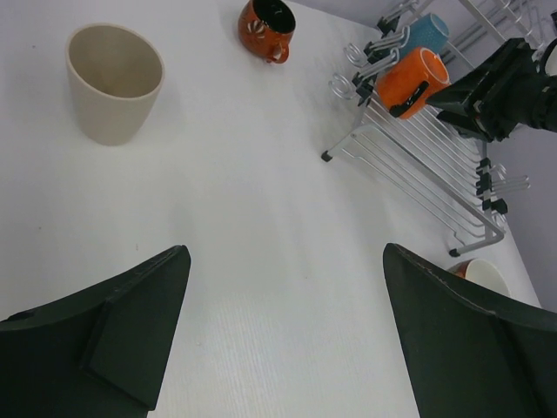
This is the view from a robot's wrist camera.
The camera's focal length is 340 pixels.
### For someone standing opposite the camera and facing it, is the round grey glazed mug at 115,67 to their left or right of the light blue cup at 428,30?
right

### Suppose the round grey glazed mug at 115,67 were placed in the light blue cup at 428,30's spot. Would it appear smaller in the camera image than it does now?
yes

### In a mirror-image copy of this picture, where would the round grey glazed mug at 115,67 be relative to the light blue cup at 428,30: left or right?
right

